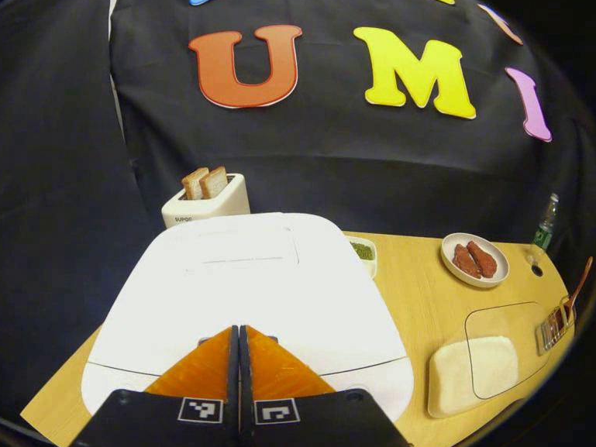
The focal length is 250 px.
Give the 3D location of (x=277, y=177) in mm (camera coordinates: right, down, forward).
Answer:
(-51, -140, 643)

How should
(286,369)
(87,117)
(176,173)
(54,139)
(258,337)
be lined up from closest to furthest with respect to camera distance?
(286,369) < (258,337) < (54,139) < (87,117) < (176,173)

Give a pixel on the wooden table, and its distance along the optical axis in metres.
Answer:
(414, 288), 0.417 metres

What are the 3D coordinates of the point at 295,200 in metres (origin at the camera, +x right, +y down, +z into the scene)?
(-0.005, -0.072, 0.673)

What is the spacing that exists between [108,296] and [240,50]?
90.7 centimetres

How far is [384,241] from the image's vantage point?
0.577 m

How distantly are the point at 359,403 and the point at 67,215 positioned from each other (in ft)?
2.371

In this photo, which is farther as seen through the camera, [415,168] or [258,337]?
[415,168]

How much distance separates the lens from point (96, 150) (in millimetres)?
475

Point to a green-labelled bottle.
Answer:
[545,231]

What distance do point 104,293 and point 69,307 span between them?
134mm

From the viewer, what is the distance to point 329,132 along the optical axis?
0.587m

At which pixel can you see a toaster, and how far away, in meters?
(207, 206), 0.393 meters

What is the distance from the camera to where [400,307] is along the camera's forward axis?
0.374 m

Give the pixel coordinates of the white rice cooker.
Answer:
[250,295]

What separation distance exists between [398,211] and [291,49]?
56.9 cm

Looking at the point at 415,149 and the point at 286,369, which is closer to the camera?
the point at 286,369

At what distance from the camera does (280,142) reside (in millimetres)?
602

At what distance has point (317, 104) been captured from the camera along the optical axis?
553 millimetres

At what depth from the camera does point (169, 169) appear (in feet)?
2.123

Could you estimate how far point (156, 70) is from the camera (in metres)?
0.480

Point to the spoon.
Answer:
(561,316)
